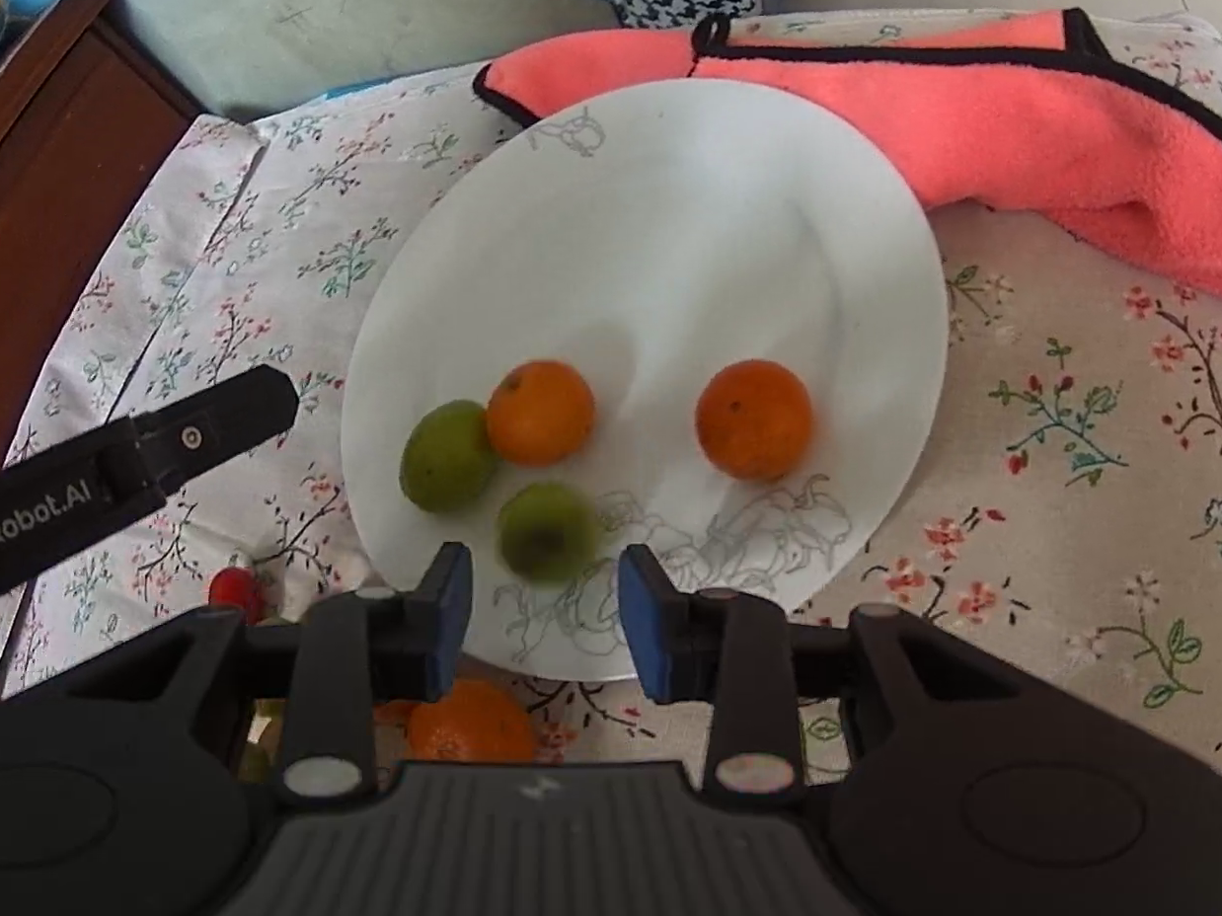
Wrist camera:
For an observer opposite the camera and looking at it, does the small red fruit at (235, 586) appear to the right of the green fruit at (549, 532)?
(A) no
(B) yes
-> B
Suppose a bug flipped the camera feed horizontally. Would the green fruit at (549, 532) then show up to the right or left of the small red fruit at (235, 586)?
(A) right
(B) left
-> B
